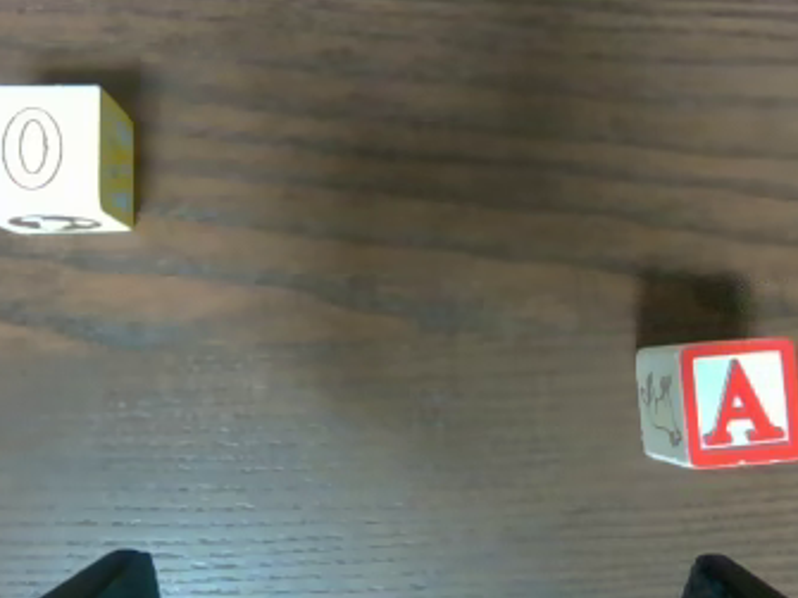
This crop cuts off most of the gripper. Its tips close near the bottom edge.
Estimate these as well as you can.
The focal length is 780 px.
Can you tell me the distance from the gripper's fingers to the cube located at (742, 403)? Use a full sentence.
Measured from the fingertips, the cube located at (742, 403) is 4.8 inches away.
